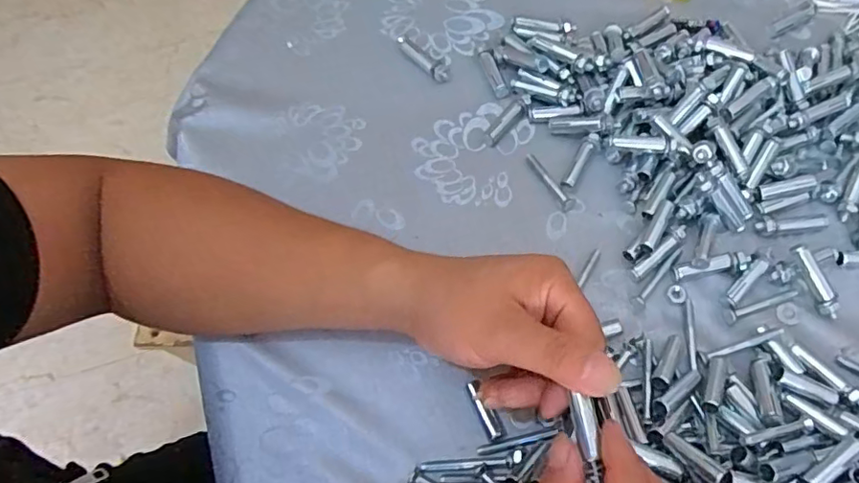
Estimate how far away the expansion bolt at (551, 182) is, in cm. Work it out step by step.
Edges: (527, 154), (570, 208)
Actual size ≈ 5.3 cm
Apparent size = √((570 - 527)² + (208 - 154)²) = 69 px
Focal length ≈ 560 px
Distance from the camera = focal length · actual size / apparent size = 560 · 5.3 / 69 = 43.0 cm
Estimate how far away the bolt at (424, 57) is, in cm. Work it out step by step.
Edges: (395, 39), (449, 77)
Actual size ≈ 5.4 cm
Apparent size = √((449 - 395)² + (77 - 39)²) = 66 px
Distance from the camera = focal length · actual size / apparent size = 560 · 5.4 / 66 = 45.8 cm
